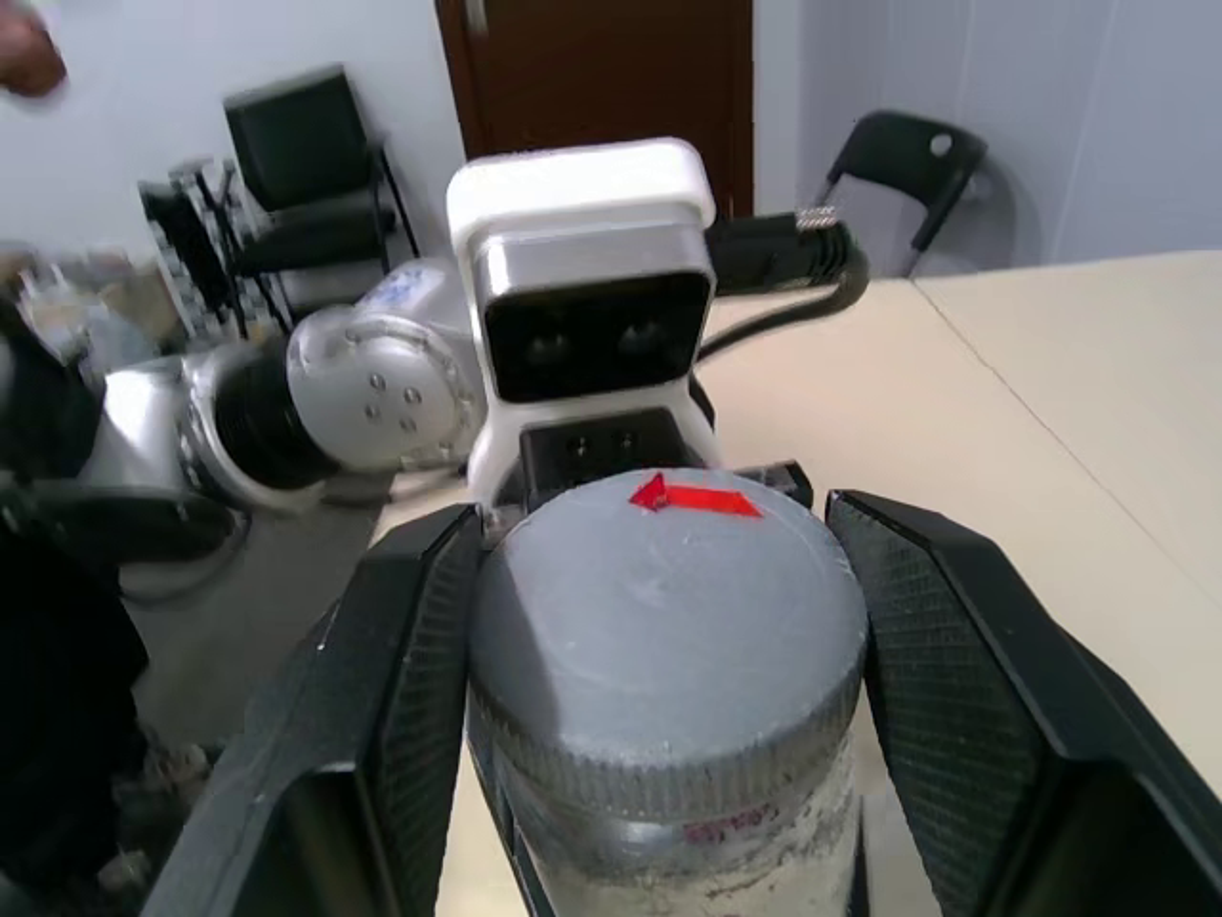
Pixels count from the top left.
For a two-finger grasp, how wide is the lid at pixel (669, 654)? About 4.3 cm across.
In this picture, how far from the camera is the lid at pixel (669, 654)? It's roughly 7.8 cm from the lens.
